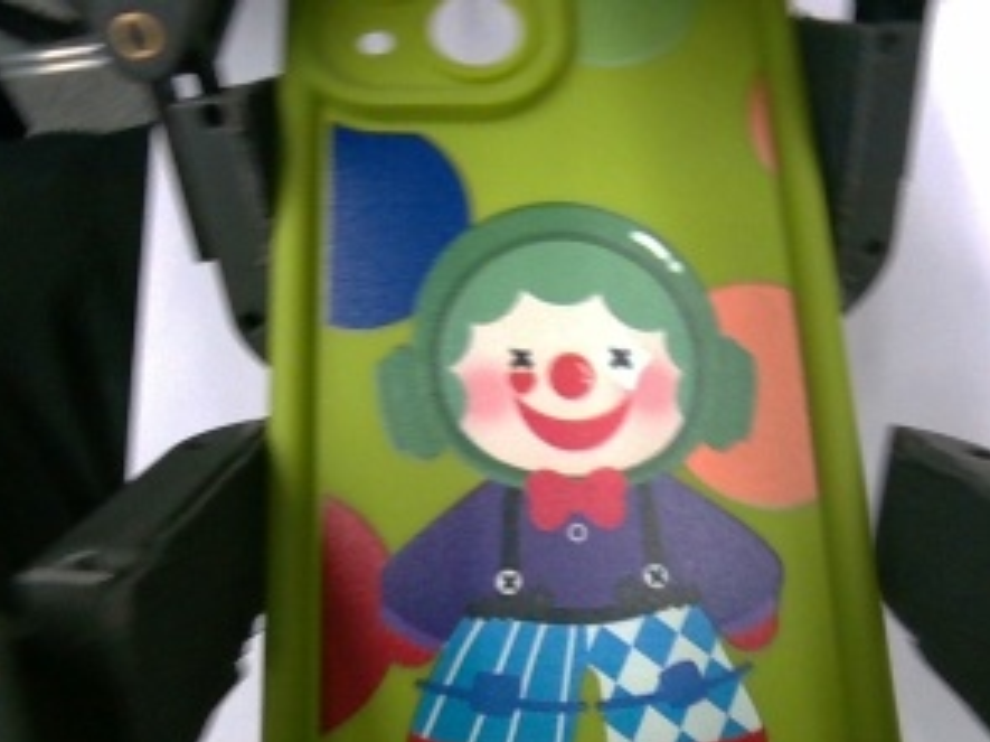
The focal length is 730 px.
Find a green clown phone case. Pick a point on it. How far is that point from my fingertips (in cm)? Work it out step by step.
Where the fingertips would meet: at (560, 445), depth ≈ 11.2 cm
Green clown phone case: at (575, 599), depth ≈ 8.0 cm
Ahead = object depth - fingertip depth = 8.0 - 11.2 = -3.2 cm
Right of the fingertips ≈ -0.1 cm
Down from the fingertips ≈ 1.5 cm
Distance = sqrt(ahead^2 + right^2 + down^2) = sqrt((-3.2)^2 + (-0.1)^2 + 1.5^2) = 3.5 cm
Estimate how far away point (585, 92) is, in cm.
9.3
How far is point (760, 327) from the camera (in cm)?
8.8
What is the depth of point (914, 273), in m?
0.196
